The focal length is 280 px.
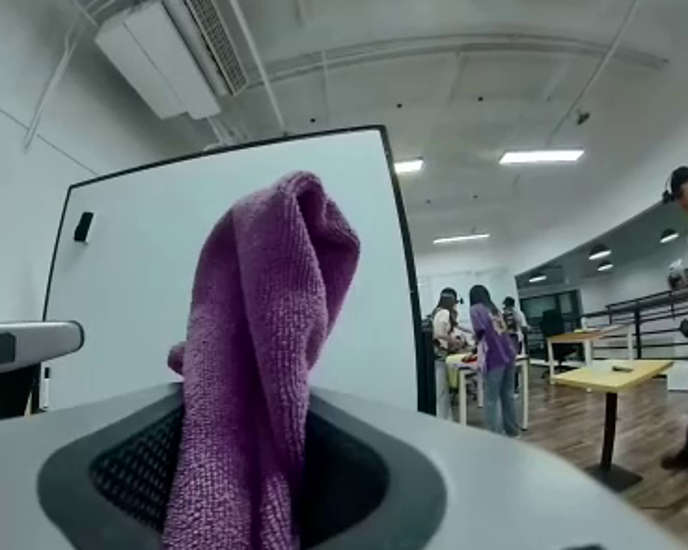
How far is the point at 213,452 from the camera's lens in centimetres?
6.7

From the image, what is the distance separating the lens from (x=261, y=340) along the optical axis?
0.077 metres

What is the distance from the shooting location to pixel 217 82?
5.324 feet

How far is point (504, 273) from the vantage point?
6.228 metres

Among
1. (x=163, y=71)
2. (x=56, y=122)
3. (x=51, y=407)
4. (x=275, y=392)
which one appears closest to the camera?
(x=275, y=392)

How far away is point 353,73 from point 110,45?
87.14 inches

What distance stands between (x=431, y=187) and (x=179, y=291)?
5.206 m

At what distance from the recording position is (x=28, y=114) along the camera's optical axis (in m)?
0.698

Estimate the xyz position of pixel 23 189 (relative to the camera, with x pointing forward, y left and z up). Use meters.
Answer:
(0.738, 1.501, 0.405)

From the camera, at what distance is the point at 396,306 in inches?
26.92

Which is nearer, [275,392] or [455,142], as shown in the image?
[275,392]

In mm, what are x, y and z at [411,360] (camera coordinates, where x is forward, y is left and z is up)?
(659, -156, -192)

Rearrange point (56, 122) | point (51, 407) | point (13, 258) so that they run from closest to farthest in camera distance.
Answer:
point (51, 407), point (13, 258), point (56, 122)

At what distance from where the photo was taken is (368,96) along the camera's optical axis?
9.400 ft

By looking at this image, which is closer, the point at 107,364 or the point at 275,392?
the point at 275,392

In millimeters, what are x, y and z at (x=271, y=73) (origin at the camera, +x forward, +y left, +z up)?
(2041, 522, 1743)

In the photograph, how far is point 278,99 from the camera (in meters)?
2.665

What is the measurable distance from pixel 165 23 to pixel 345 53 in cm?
150.3

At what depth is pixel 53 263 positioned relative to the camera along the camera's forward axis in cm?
66.0

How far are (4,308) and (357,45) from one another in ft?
10.053

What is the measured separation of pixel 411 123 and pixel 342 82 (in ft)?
3.934

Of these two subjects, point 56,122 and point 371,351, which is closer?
point 371,351

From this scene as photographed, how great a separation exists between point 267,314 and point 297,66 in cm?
268.2
